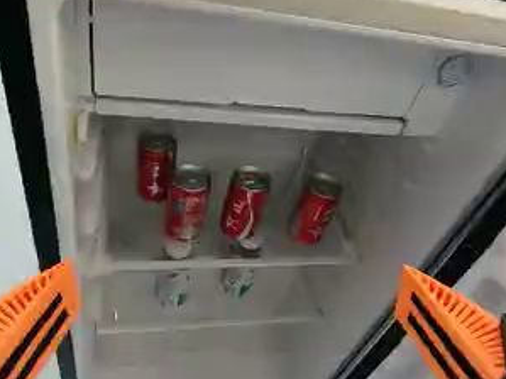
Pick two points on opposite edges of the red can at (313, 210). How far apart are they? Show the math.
Physical size ≈ 11.2 cm
Edges: (301, 243), (328, 175)
Size in the image = sqrt((328 - 301)^2 + (243 - 175)^2) = 73 px
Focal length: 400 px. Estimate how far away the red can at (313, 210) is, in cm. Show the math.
Depth = focal length * physical size / size in the image = 400 * 11.2 / 73 = 61.4 cm
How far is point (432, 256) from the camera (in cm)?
49.2
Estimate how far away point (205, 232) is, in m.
0.648
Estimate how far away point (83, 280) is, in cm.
44.8
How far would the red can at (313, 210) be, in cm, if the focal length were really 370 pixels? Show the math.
Depth = focal length * physical size / size in the image = 370 * 11.2 / 73 = 56.8 cm
